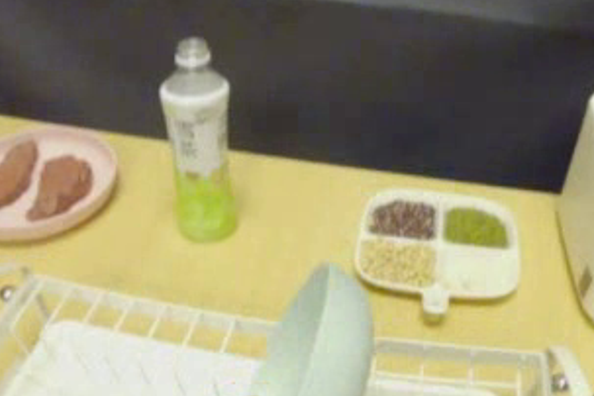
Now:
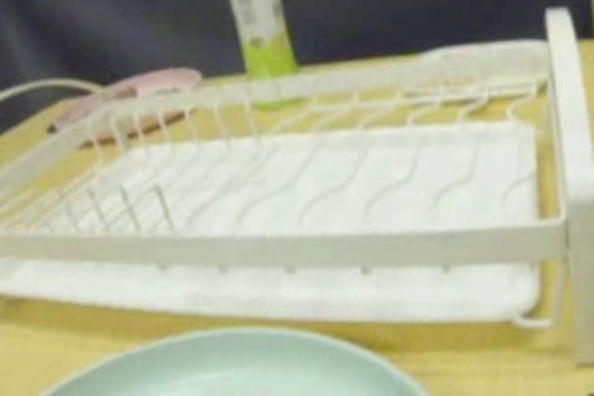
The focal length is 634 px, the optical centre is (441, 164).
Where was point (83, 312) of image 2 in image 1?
out of view
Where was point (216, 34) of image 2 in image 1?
[133, 82]
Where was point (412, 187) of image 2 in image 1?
out of view
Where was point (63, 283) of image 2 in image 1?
out of view
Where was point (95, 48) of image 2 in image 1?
out of view
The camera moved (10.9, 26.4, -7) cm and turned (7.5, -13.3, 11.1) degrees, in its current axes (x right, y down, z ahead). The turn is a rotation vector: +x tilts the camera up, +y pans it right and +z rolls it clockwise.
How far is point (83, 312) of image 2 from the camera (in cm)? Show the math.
Match in image 1: out of view, so can't triangulate
Depth by eye ≈ 32.6 cm
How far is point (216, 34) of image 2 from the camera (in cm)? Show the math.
Match in image 1: (133, 82)
Lens distortion: too large to triangulate
Depth by eye ≈ 91.2 cm
